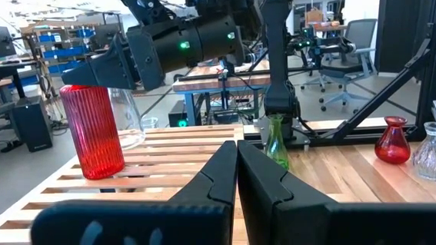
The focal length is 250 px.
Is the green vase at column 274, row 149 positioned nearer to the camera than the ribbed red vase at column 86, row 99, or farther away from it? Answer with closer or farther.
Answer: farther
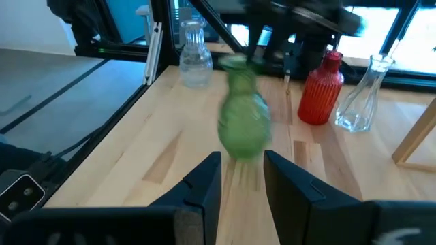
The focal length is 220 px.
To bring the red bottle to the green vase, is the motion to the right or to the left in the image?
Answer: left
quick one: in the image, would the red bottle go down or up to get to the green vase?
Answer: down
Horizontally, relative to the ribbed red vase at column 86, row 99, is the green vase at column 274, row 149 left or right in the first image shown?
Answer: right
